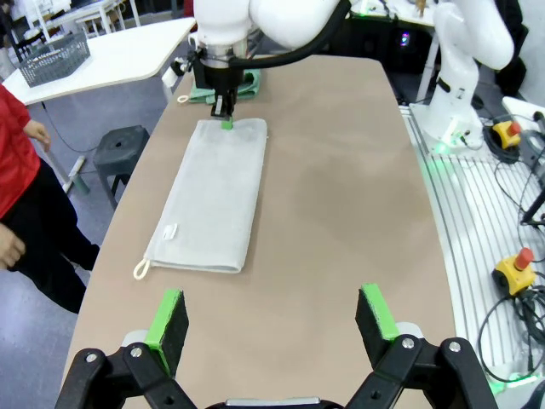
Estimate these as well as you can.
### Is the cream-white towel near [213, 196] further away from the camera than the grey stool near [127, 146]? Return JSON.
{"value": false}

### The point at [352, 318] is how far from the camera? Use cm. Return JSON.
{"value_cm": 41.6}

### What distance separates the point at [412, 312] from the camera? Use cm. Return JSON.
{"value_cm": 41.2}

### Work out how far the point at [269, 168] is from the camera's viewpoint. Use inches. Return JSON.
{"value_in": 23.6}

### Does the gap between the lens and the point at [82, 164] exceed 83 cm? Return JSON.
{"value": true}

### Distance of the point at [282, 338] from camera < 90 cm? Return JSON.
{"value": true}

